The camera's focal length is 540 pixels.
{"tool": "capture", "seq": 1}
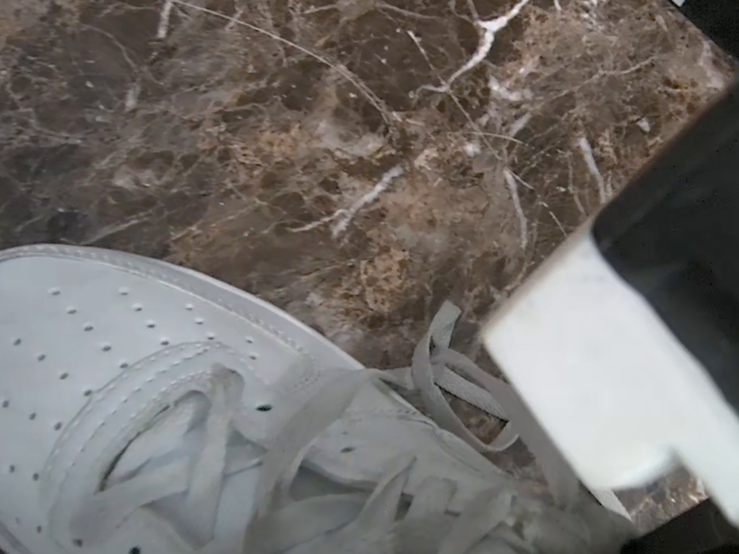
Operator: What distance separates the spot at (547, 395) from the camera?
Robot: Around 62 mm.
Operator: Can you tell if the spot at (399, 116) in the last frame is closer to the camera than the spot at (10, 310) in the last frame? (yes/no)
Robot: No
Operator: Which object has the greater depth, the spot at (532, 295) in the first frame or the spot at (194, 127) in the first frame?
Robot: The spot at (194, 127) in the first frame is the farther one.
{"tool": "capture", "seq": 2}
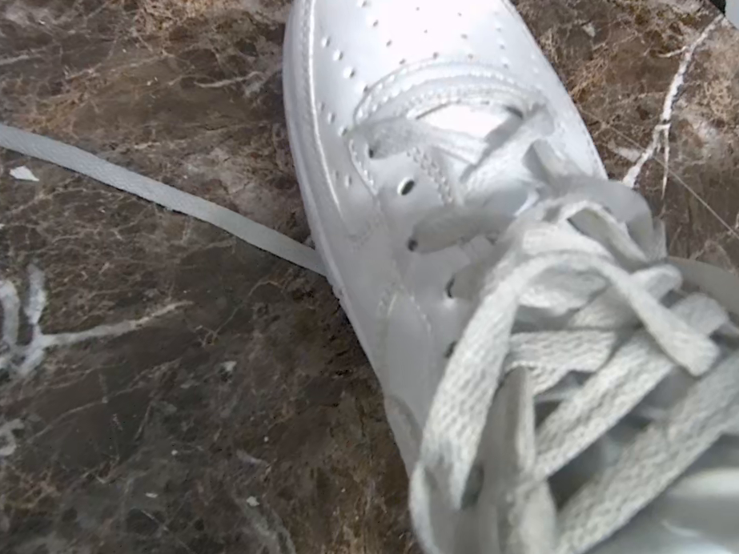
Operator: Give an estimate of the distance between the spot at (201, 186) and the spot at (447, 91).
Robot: I get 104 mm.
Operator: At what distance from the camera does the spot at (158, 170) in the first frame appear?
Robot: It's roughly 253 mm from the lens.
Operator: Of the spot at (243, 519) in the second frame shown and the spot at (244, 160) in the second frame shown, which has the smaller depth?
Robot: The spot at (243, 519) in the second frame shown.
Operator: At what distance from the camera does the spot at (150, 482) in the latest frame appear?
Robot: That's 186 mm.
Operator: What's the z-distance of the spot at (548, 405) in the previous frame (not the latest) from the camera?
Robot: It's about 62 mm away.
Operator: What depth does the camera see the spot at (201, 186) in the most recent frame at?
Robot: Looks like 225 mm.
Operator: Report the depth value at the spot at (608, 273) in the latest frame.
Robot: Somewhere near 92 mm.
